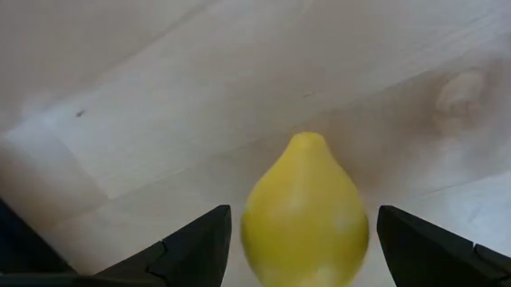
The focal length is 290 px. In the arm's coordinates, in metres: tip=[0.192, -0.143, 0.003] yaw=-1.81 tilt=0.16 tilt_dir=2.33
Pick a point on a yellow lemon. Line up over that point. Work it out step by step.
Yellow lemon: at (304, 224)
Going straight down, the gripper lands at: (297, 216)
Offset right in the picture: about 0.002 m
Offset up in the picture: about 0.014 m (as if seen from straight overhead; perspective puts the point's pixel below the landing spot)
Picture right, in the arm's axes = (cos(yaw), sin(yaw)) = (cos(-1.81), sin(-1.81)) = (-0.237, -0.972)
Picture up, in the arm's axes = (-sin(yaw), cos(yaw)) = (0.972, -0.237)
Move = offset right * picture right + offset up * picture up = 0.002 * (-0.237, -0.972) + 0.014 * (0.972, -0.237) = (0.013, -0.005) m
Goal = tip + move = (0.192, -0.143) + (0.013, -0.005) = (0.205, -0.148) m
Distance to move = sqrt(0.013^2 + (-0.005)^2) = 0.014 m
Lined up already (within 0.02 m)? 0.014 < 0.02, so yes
